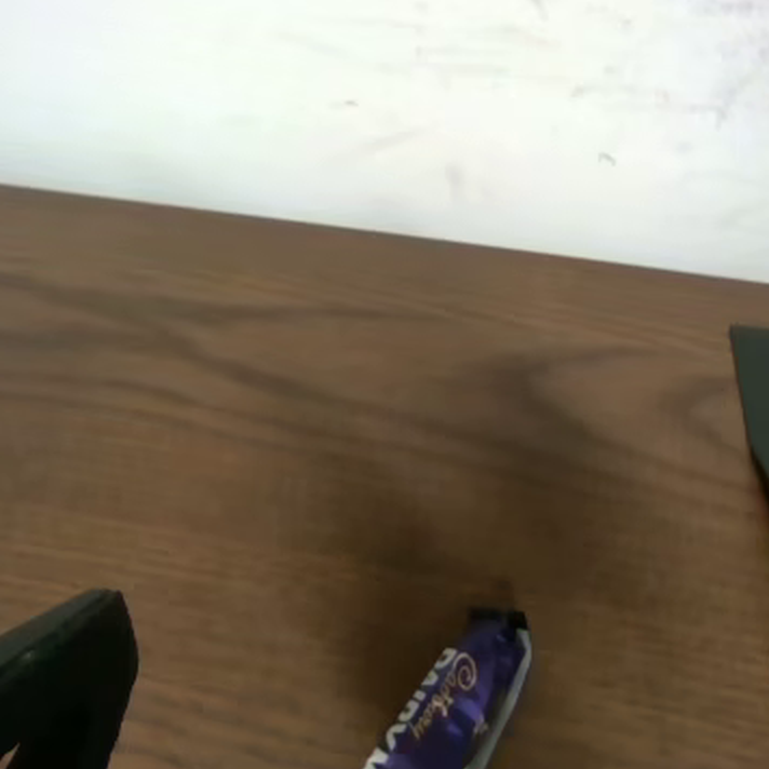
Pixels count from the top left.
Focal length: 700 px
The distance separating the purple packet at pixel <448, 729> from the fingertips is 17 cm.
